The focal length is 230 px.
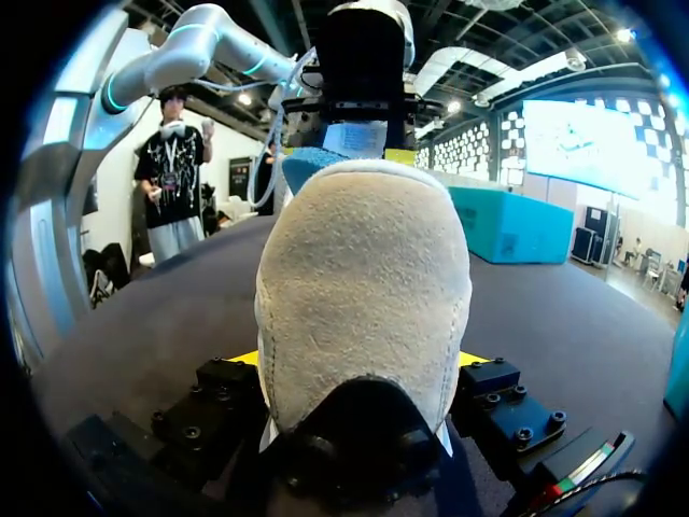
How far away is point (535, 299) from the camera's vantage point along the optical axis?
243 mm

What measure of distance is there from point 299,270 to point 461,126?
7745 millimetres

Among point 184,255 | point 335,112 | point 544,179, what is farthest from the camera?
point 544,179

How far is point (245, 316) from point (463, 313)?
19.8cm

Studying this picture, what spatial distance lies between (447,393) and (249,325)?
178 mm

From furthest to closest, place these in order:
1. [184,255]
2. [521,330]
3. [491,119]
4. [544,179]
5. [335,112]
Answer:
[491,119] → [544,179] → [184,255] → [521,330] → [335,112]

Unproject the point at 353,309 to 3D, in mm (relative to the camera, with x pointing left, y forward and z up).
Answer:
(2, 61, -12)

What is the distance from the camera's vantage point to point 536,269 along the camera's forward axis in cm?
36.1

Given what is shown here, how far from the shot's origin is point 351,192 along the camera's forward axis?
0.06 m

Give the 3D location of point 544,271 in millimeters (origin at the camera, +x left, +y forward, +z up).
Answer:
(-378, 351, -15)

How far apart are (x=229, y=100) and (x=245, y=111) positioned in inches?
26.32

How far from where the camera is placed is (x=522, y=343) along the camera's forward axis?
0.16 metres

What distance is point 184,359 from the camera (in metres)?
0.13

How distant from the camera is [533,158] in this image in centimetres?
121.6

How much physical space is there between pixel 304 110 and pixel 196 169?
1483 millimetres

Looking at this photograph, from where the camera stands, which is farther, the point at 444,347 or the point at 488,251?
the point at 488,251

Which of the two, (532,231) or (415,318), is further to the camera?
(532,231)

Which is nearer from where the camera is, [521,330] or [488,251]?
[521,330]

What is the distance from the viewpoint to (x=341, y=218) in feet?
0.21

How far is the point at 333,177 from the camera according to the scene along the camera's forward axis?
0.07m

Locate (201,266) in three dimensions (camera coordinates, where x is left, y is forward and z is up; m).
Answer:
(0.261, 0.311, -0.003)

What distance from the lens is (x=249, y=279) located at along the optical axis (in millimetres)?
279

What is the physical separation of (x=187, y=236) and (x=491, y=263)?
158.2cm
